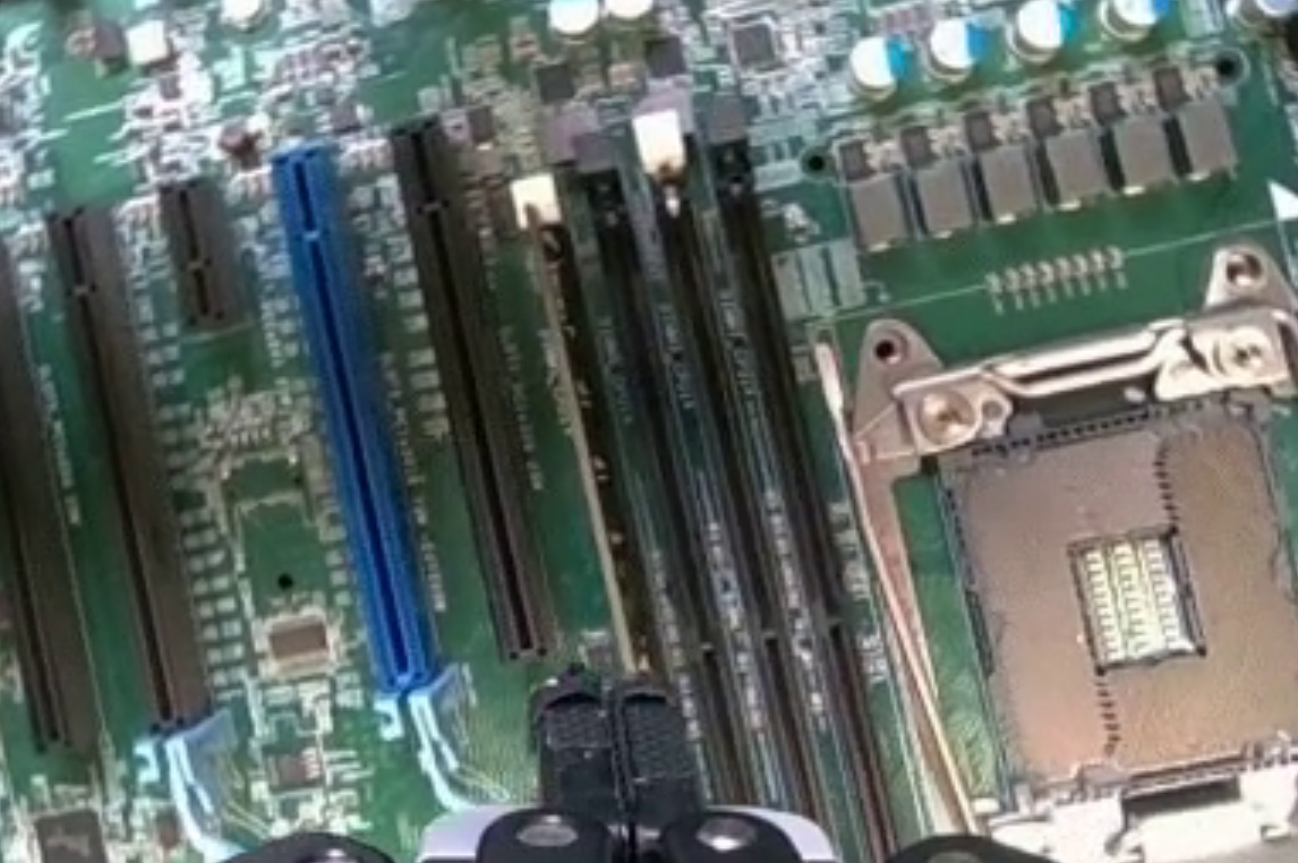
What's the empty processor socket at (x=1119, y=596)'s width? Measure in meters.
0.048
